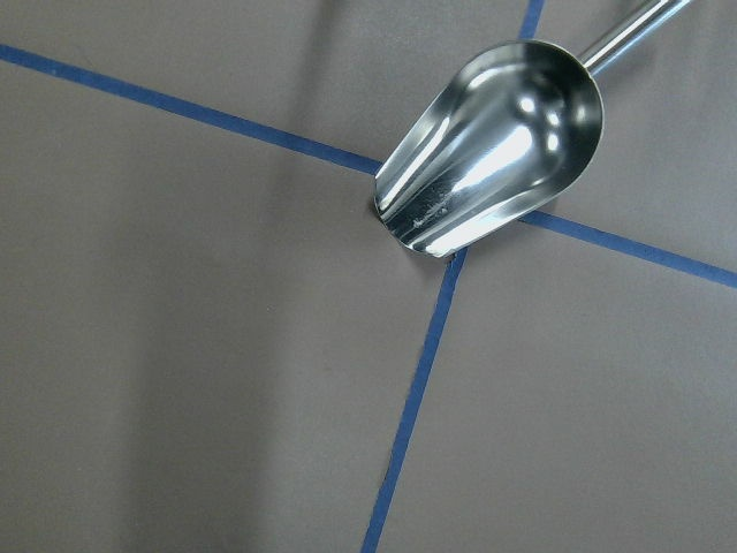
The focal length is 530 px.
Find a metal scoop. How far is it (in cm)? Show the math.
Position in the image: (510, 133)
Edge pixels: (474, 58), (588, 159)
Span in pixels = sqrt((588 - 474)^2 + (159 - 58)^2) = 152 px
Physical span ≈ 9.3 cm
Depth = focal length * physical span / span in pixels = 530 * 9.3 / 152 = 32.4 cm
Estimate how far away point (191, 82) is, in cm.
34.6
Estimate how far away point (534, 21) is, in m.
0.357
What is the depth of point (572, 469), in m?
0.369
